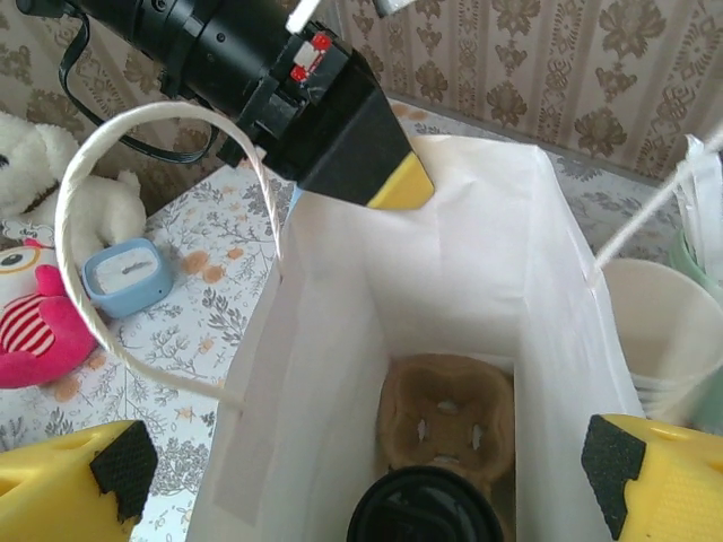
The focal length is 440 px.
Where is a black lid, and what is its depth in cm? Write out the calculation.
Location: (418, 503)
Edge pixels: (358, 504), (488, 504)
Size in pixels = 488 − 358 = 130 px
Physical size ≈ 7.2 cm
Distance from the camera = focal length × physical size ÷ size in pixels = 440 × 7.2 ÷ 130 = 24.4 cm
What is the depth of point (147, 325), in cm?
52.6
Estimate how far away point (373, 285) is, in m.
0.315
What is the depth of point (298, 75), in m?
0.172
